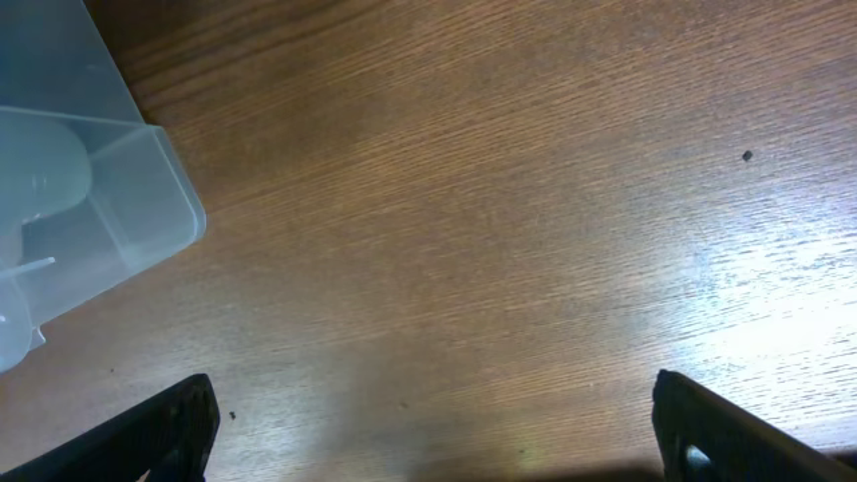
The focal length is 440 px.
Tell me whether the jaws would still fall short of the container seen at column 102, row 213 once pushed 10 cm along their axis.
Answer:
yes
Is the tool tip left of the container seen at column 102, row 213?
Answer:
no
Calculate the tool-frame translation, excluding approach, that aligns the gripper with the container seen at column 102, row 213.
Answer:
left by 22.0 cm / down by 3.4 cm
